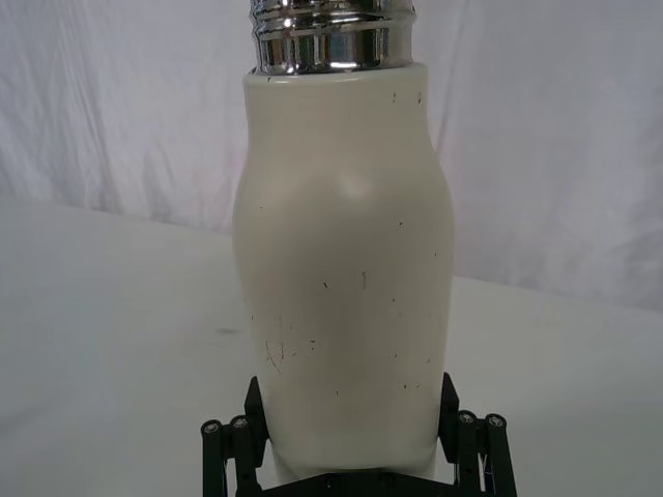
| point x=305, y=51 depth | 9.2 centimetres |
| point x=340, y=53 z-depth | 9.1 centimetres |
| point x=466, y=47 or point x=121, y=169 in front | Point x=466, y=47 |
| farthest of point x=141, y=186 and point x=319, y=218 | Point x=141, y=186 |
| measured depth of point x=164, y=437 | 26.0 centimetres |
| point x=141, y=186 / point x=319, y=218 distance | 60.9 centimetres |
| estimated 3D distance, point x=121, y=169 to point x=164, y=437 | 49.3 centimetres |
